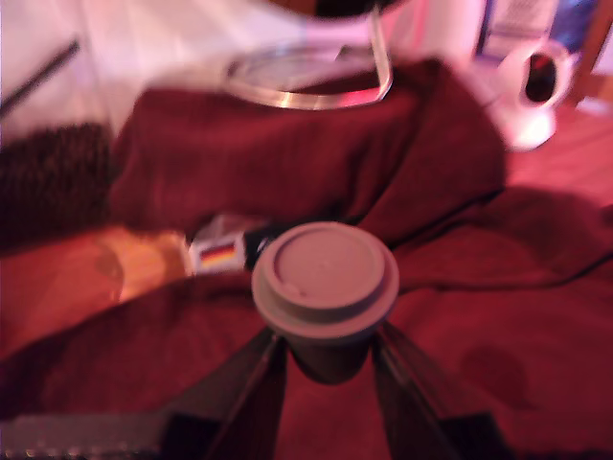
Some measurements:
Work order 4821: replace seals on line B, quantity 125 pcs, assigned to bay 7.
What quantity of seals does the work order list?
125 pcs
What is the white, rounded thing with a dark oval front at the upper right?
It looks like a small camera on a stand.
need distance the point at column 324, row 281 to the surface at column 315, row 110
248 mm
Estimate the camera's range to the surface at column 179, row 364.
288 mm
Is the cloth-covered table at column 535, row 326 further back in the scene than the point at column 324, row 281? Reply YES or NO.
YES
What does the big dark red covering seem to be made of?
It seems to be made of cloth.
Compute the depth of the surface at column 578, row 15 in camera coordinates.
537 mm
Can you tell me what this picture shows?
A gripper holds a round, lidded object over dark red fabric spread on a surface, with a few blurry items in the background.
